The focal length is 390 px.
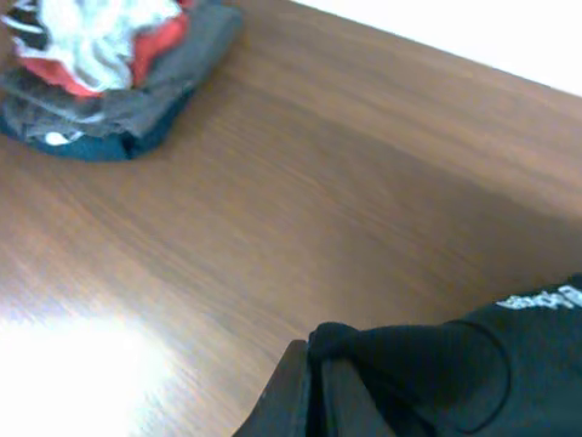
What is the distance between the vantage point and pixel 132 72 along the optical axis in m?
0.497

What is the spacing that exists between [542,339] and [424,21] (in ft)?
1.248

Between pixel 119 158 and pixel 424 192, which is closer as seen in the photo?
pixel 424 192

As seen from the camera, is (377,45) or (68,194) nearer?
(377,45)

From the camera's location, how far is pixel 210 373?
41.6 cm

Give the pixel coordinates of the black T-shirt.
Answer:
(560, 365)

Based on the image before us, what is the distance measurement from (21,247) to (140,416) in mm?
300

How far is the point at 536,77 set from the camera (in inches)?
16.80

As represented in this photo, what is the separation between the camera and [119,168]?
55.6 cm

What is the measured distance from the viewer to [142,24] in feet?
1.622

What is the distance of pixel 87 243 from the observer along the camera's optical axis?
1.720ft

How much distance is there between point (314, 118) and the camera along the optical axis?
1.631 feet

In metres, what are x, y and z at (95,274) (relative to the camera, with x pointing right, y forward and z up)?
(-0.243, 0.503, -0.070)

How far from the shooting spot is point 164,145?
0.550 metres

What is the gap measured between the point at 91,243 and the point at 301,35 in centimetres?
39.9

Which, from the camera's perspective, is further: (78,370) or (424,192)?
(78,370)

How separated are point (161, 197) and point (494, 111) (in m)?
0.417

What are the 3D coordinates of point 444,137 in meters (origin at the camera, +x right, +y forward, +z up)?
(0.175, 0.438, 0.092)
